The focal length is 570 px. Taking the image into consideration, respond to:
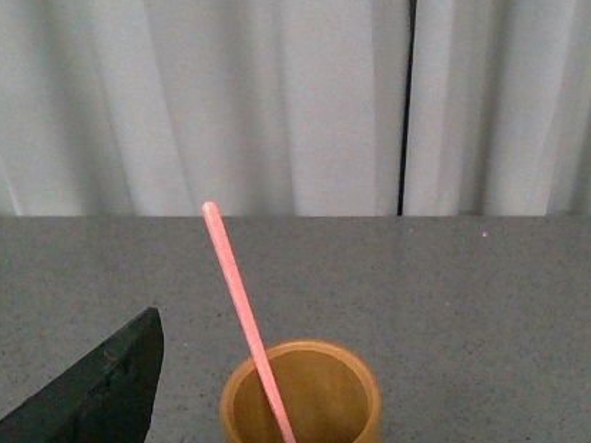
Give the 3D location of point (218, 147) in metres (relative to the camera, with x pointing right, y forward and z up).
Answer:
(-0.087, 0.658, 0.086)

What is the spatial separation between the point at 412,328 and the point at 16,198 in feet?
1.641

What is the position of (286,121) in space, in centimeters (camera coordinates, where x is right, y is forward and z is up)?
(-0.9, 64.4, 11.4)

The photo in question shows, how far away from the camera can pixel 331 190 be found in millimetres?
667

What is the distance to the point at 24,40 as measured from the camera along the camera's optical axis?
0.600 metres

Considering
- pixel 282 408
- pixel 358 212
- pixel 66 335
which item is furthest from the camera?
pixel 358 212

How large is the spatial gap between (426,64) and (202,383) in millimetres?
377

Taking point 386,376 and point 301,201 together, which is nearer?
point 386,376

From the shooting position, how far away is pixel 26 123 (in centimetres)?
65.3

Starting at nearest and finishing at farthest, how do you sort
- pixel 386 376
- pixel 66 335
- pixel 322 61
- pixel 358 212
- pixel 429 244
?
pixel 386 376, pixel 66 335, pixel 322 61, pixel 429 244, pixel 358 212

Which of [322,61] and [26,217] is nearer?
[322,61]

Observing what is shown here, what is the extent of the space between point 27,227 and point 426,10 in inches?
20.35

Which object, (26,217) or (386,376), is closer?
(386,376)

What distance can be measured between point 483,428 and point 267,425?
0.186 meters

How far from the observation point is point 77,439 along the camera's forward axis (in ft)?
0.252

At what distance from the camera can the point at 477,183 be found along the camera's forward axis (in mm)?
687

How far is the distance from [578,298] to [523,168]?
17.5cm

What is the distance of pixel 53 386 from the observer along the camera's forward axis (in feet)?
0.267

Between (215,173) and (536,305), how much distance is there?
1.243 ft

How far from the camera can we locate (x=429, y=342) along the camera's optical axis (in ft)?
1.616

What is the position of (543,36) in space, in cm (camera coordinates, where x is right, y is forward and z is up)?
(25.4, 55.4, 19.0)

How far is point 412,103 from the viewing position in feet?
2.003

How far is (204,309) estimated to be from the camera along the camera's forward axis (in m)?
0.549
